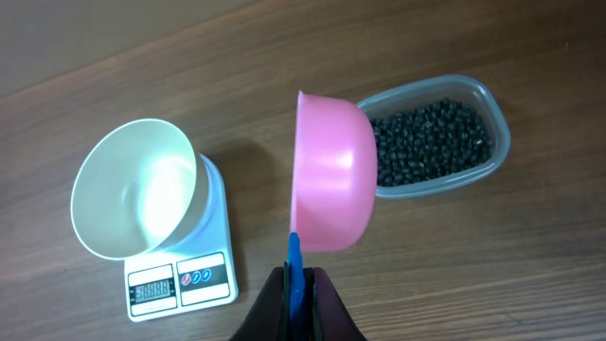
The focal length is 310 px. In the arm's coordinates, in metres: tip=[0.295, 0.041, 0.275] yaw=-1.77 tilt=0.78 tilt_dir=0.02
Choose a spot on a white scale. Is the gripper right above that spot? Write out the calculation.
White scale: pixel (180, 278)
Going straight down, the gripper lands at: (353, 277)
Error right in the image ~ -0.216 m
Error up in the image ~ -0.004 m
Image right, in the arm's axes = (cos(yaw), sin(yaw)) = (cos(-1.77), sin(-1.77)) = (-0.198, -0.980)
Image up, in the arm's axes = (-sin(yaw), cos(yaw)) = (0.980, -0.198)
Move = error right * image right + error up * image up = -0.216 * (-0.198, -0.980) + (-0.004) * (0.980, -0.198) = (0.039, 0.212) m
New position = tip + move = (0.295, 0.041) + (0.039, 0.212) = (0.334, 0.253) m
Length of the move = sqrt(0.039**2 + 0.212**2) = 0.216 m
Lined up (within 0.02 m)? 0.216 >= 0.02, so no
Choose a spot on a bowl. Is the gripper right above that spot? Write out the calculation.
Bowl: pixel (457, 86)
Going straight down, the gripper lands at: (353, 277)
Error right in the image ~ 0.127 m
Error up in the image ~ 0.199 m
Image right, in the arm's axes = (cos(yaw), sin(yaw)) = (cos(-1.77), sin(-1.77)) = (-0.198, -0.980)
Image up, in the arm's axes = (-sin(yaw), cos(yaw)) = (0.980, -0.198)
Move = error right * image right + error up * image up = 0.127 * (-0.198, -0.980) + 0.199 * (0.980, -0.198) = (0.170, -0.164) m
New position = tip + move = (0.295, 0.041) + (0.170, -0.164) = (0.465, -0.123) m
Length of the move = sqrt(0.170**2 + (-0.164)**2) = 0.236 m
Lined up (within 0.02 m)? 0.236 >= 0.02, so no
